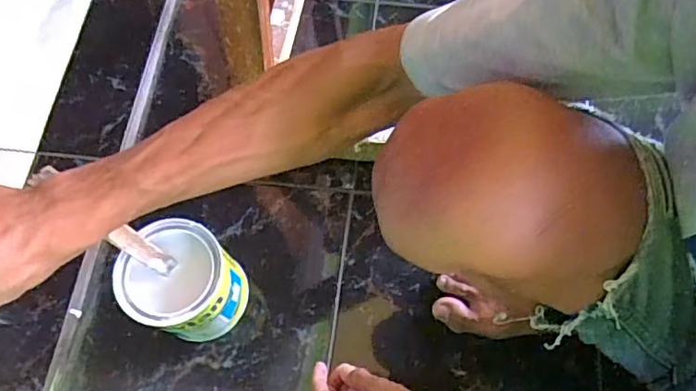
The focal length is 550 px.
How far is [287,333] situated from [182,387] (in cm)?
12.9

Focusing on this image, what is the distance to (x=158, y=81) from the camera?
75.0 cm

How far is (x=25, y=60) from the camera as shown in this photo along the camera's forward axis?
0.780m

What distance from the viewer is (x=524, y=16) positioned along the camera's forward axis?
11.10 inches

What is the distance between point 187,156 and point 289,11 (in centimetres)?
46.0

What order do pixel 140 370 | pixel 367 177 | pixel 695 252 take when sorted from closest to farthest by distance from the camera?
pixel 695 252 < pixel 140 370 < pixel 367 177

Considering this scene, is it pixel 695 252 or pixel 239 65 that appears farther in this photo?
pixel 239 65

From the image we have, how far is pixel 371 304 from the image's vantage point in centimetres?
66.2

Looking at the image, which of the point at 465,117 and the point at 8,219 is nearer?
the point at 465,117

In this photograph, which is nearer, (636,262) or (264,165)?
(636,262)

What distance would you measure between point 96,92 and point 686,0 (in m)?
0.720

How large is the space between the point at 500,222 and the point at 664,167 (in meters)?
0.134

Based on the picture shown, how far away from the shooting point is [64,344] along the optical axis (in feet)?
2.111

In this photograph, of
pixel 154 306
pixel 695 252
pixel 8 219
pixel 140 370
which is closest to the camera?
pixel 695 252

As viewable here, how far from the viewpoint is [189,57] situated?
2.575ft

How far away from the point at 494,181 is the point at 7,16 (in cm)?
84.1

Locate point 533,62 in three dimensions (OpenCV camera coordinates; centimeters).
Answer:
(10.0, -7.2, 29.6)

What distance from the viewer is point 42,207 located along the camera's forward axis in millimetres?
338

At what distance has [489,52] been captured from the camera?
30.1 centimetres

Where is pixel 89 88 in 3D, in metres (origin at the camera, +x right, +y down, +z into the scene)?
(-0.351, -0.146, 0.763)

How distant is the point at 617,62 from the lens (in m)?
0.278

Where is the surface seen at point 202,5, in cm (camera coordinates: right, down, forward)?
(-22.0, -28.8, 84.3)

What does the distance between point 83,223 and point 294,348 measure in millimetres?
351
